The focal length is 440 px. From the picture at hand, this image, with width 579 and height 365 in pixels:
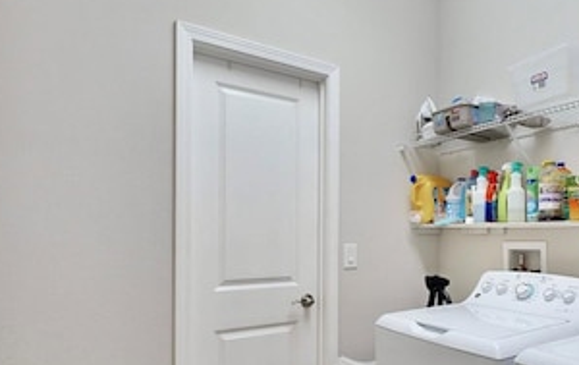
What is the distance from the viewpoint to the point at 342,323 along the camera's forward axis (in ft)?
6.94

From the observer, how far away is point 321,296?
2.11 m

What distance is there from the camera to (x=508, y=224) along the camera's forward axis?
184cm

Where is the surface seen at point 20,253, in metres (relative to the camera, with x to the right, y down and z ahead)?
(-0.86, 0.25, 1.53)

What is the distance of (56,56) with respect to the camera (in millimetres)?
1671

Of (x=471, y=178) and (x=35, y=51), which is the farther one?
(x=471, y=178)

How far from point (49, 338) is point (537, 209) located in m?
1.90

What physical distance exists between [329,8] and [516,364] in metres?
1.81

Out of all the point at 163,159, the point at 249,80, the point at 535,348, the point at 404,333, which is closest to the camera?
the point at 535,348

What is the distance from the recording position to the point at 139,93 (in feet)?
5.86

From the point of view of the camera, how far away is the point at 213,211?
6.46 feet

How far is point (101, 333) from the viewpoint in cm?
161

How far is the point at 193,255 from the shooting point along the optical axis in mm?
1893

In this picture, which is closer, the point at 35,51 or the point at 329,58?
the point at 35,51

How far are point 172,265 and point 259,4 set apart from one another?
1.19 meters

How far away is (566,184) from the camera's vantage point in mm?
1679

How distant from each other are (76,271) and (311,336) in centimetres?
108

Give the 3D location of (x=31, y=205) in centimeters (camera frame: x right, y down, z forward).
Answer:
(-83, 10, 157)

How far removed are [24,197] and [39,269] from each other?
239 millimetres

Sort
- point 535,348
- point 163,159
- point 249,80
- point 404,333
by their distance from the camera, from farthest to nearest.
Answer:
point 249,80 > point 163,159 > point 404,333 > point 535,348

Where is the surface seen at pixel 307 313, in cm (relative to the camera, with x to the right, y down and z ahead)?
(11, 66, 211)

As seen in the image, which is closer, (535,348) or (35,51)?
(535,348)

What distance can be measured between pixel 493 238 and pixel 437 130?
62cm
